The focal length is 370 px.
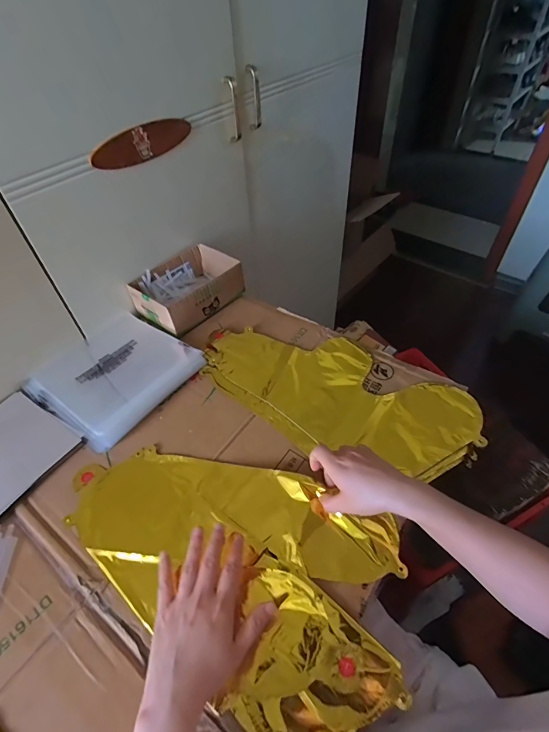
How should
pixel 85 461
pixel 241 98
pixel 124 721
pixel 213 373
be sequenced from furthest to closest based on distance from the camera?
pixel 241 98 > pixel 213 373 > pixel 85 461 > pixel 124 721

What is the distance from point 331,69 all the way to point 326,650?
53.16 inches

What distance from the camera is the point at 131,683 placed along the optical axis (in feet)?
1.20

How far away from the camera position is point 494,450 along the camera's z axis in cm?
78.7

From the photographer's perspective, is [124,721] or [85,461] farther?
[85,461]

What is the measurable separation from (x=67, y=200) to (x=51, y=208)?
3.2 centimetres

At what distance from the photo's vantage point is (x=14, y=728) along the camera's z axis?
0.34 m

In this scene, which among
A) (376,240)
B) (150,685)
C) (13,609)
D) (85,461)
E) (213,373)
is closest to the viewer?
(150,685)

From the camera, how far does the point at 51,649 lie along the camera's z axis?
0.38 meters

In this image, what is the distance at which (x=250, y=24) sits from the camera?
113.5 cm

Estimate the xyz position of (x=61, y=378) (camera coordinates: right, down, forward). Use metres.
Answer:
(-0.353, 0.021, 0.614)

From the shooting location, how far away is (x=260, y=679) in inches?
14.25

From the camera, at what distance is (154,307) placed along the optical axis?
26.00 inches

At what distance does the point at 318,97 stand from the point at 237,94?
24.65 inches

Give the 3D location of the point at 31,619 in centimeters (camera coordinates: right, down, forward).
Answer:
(-26.2, 27.3, 40.1)

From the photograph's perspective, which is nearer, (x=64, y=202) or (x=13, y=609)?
(x=13, y=609)

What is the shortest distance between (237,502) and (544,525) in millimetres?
1435

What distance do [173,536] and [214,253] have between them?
52.6cm

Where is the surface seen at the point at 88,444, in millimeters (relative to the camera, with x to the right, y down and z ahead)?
(-270, 114, 539)

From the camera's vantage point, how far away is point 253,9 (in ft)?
3.64

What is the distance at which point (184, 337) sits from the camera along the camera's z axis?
0.68m

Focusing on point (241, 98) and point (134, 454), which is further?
point (241, 98)

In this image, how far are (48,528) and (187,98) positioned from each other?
793mm
